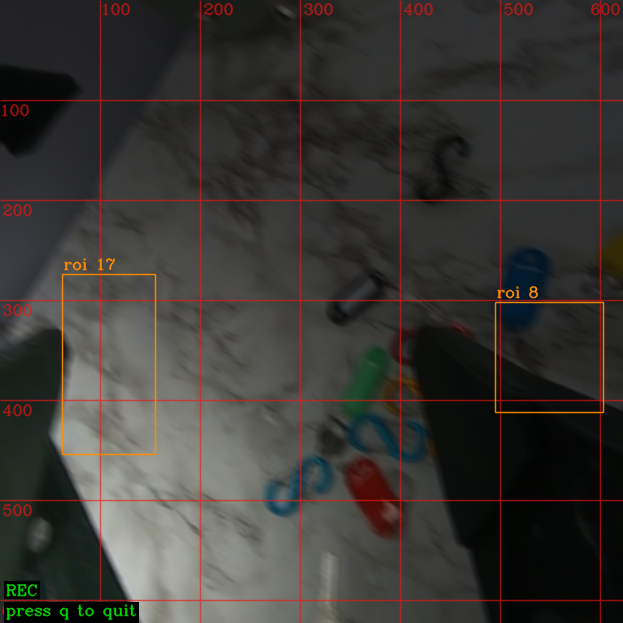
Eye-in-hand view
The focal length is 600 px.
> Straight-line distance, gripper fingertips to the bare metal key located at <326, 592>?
254 mm
